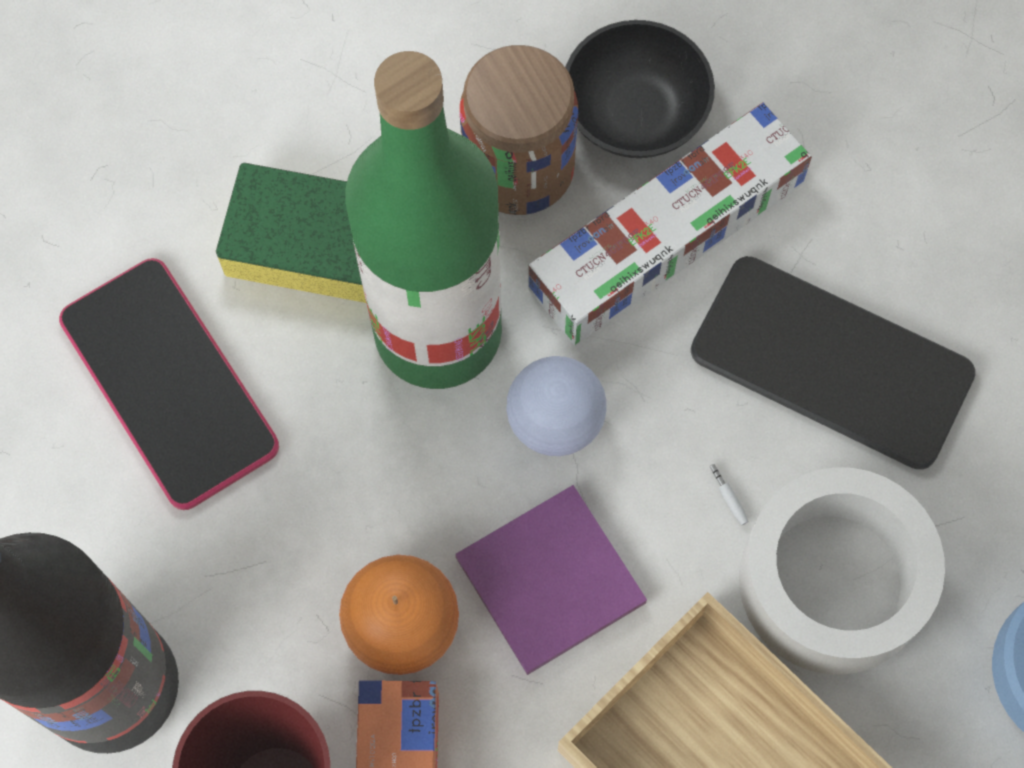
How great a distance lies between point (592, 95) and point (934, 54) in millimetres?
216

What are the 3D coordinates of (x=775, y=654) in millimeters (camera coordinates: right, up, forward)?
(147, -150, 1026)

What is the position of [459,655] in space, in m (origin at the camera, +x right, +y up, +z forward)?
(-0.029, -0.151, 1.027)

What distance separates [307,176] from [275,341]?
0.099m

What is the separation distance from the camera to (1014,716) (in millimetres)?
1003

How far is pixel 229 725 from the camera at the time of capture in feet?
3.111

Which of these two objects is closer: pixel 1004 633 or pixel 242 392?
pixel 1004 633

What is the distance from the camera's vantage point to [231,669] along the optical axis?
40.35 inches

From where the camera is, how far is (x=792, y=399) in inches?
42.00

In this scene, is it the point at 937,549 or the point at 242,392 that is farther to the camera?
the point at 242,392

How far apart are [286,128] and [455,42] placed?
0.119 meters

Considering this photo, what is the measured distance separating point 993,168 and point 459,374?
0.353 meters

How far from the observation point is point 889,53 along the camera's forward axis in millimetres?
1151

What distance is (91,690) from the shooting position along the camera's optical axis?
0.873 meters

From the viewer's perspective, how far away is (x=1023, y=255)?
110.5cm

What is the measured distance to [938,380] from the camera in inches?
42.14
